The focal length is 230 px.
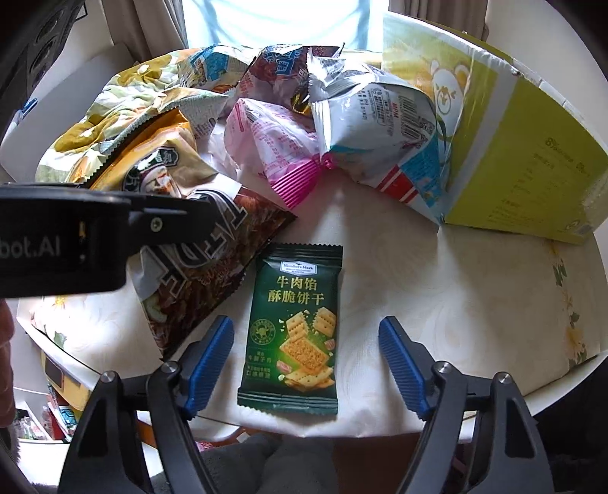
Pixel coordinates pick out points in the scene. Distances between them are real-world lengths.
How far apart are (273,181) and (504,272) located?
0.604ft

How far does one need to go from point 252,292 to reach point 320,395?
7.2cm

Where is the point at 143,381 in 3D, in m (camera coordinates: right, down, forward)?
(-0.062, 0.047, 0.065)

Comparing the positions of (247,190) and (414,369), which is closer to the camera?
(414,369)

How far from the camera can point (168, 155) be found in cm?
8.6

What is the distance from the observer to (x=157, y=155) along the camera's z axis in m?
0.080

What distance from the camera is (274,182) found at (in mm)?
135

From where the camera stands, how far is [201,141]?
169mm

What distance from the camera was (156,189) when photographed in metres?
0.078

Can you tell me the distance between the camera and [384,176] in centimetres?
14.6

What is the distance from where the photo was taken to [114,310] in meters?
0.136

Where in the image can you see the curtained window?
(281, 19)

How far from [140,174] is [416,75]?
22.1 cm

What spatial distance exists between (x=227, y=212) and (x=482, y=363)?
17.6cm

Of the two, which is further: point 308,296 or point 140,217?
point 308,296

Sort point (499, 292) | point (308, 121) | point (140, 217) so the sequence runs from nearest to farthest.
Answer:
point (140, 217), point (499, 292), point (308, 121)

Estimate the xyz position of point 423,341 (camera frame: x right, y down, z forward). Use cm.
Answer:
(6.9, 4.8, 11.9)

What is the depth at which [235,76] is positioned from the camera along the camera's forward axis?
22.9cm
